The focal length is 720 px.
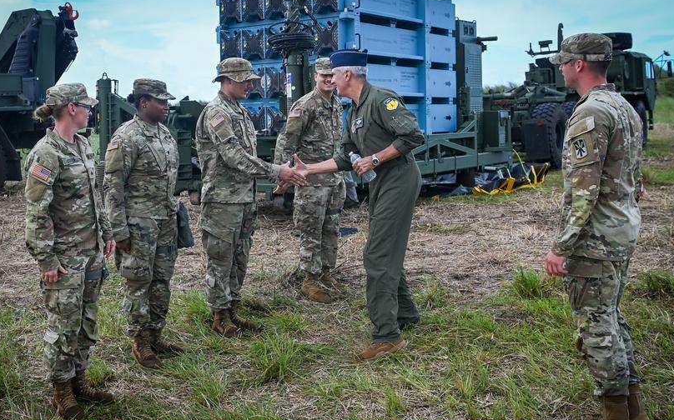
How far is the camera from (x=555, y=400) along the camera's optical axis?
3.76 m

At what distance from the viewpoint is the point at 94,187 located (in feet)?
12.5

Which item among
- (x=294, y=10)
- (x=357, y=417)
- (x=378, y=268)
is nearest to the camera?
(x=357, y=417)

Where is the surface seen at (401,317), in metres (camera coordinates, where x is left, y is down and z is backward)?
(-0.45, 0.75, -4.98)

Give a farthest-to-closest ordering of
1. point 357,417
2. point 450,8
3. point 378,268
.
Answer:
point 450,8, point 378,268, point 357,417

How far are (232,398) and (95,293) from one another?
94cm

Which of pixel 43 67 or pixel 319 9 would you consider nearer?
pixel 319 9

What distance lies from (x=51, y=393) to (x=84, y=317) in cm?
59

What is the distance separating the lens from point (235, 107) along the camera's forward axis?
16.5 ft

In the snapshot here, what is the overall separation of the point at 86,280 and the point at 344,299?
2.60 meters

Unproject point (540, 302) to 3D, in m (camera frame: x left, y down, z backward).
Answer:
(-1.47, 0.67, -5.19)

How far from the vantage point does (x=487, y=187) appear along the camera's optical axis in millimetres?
12155

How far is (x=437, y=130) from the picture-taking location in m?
11.3

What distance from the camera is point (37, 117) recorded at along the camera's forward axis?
12.7 ft

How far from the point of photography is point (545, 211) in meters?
9.86

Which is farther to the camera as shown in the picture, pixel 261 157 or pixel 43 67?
pixel 43 67

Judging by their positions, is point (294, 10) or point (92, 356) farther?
point (294, 10)

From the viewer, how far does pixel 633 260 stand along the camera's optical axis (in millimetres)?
6645

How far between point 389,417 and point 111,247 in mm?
1792

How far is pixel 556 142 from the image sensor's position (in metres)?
15.0

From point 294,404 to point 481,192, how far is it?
8.46 metres

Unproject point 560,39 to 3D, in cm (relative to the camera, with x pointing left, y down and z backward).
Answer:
(-567, -432, -1825)

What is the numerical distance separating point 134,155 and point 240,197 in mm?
882
